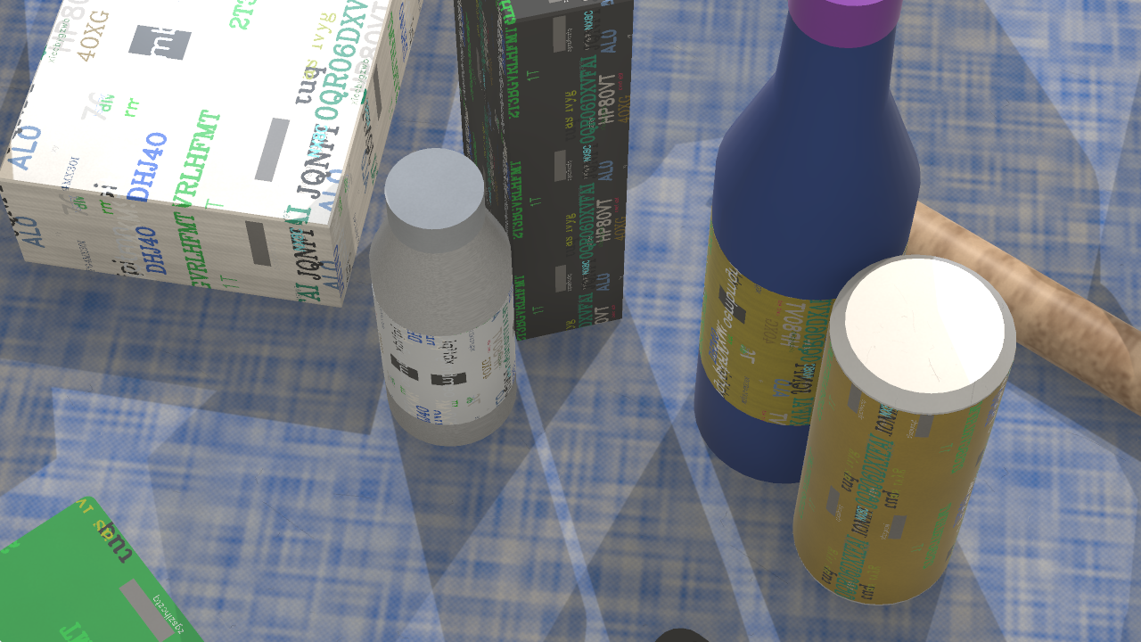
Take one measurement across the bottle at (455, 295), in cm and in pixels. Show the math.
Actual size ≈ 4.4 cm
Endpoints: (374, 300), (512, 293)
Apparent size = sqrt((512 - 374)^2 + (300 - 293)^2) = 138 px
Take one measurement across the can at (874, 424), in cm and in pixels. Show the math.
Actual size ≈ 5.2 cm
Endpoints: (812, 412), (985, 447)
Apparent size = sqrt((985 - 812)^2 + (447 - 412)^2) = 177 px
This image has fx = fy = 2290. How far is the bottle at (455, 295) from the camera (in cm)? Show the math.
Depth = focal length * actual size / apparent size = 2290 * 4.4 / 138 = 73.0 cm
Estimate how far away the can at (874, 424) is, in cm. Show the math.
Depth = focal length * actual size / apparent size = 2290 * 5.2 / 177 = 67.3 cm
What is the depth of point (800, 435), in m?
0.744
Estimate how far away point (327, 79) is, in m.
0.798
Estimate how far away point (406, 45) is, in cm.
85.9
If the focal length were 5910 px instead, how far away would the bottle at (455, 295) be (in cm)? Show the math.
Depth = focal length * actual size / apparent size = 5910 * 4.4 / 138 = 188.4 cm
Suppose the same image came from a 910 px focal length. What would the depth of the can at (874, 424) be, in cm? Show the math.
Depth = focal length * actual size / apparent size = 910 * 5.2 / 177 = 26.7 cm
